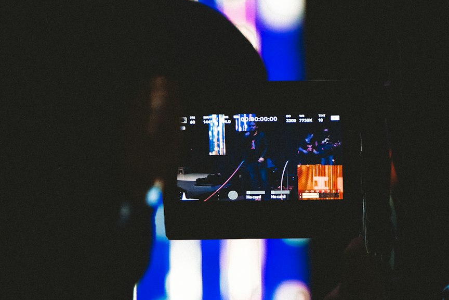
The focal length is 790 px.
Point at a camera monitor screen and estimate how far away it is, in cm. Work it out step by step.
Pixel: (266, 161)
Endpoints: (167, 208), (355, 121)
Span in pixels = √((355 - 167)² + (208 - 121)²) = 207 px
Actual span ≈ 13.5 cm
Depth = focal length × actual span / span in pixels = 790 × 13.5 / 207 = 51.5 cm
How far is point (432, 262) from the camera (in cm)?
45.5
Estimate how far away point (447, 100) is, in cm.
44.3
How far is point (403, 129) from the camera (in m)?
0.45
